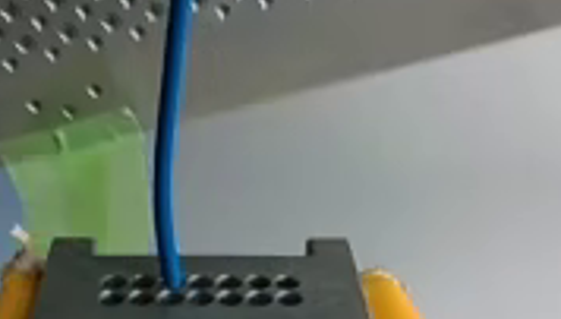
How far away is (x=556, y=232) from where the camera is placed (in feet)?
3.06

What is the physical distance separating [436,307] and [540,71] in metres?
0.24

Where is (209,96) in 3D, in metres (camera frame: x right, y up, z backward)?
(-0.035, 0.031, -0.469)

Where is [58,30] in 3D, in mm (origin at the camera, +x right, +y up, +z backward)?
(-99, 58, -414)

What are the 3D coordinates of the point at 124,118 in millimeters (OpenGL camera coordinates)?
(-77, 20, -466)

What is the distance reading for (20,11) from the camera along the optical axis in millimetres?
401

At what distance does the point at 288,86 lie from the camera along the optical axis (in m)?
0.48

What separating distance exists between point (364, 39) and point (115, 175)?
0.470 feet

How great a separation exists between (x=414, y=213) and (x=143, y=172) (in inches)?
18.12

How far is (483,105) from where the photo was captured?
32.82 inches

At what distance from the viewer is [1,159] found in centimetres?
46.8

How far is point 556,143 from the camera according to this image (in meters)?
0.87

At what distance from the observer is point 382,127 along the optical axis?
836mm

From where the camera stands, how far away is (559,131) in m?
0.87

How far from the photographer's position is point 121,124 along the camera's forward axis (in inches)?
18.45
